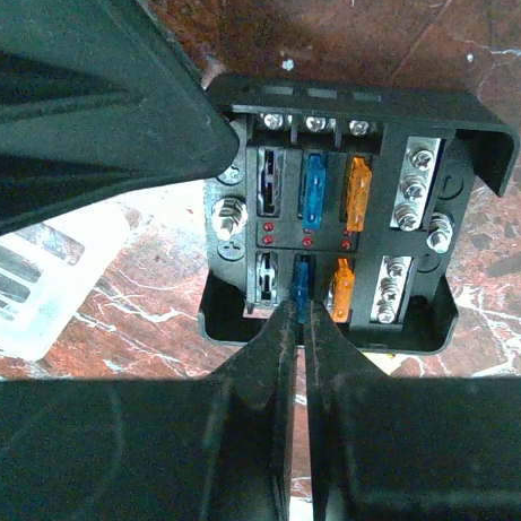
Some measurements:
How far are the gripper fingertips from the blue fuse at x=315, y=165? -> Around 5 cm
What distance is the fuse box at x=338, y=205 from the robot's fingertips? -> Around 4 cm
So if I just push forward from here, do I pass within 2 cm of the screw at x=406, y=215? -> No
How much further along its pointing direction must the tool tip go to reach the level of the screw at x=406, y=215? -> Around 1 cm
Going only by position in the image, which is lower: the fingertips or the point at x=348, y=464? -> The point at x=348, y=464
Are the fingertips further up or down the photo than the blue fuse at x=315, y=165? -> Down
